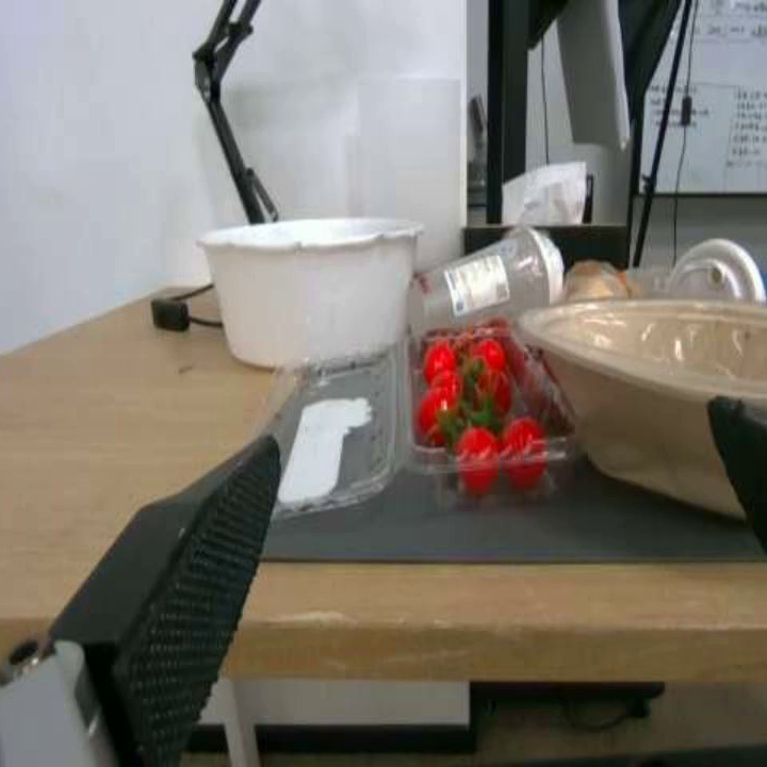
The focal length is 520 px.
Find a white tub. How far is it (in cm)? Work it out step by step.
Location: (310, 291)
Endpoints: (220, 302), (409, 278)
Size in pixels = sqrt((409 - 220)^2 + (302 - 278)^2) = 191 px
Real size: about 17.3 cm
Distance = focal length * real size / size in pixels = 520 * 17.3 / 191 = 47.1 cm
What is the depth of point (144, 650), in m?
0.07
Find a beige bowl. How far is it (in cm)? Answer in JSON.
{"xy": [640, 365], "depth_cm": 23.3}
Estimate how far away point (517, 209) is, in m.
0.74
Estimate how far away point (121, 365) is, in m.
0.49
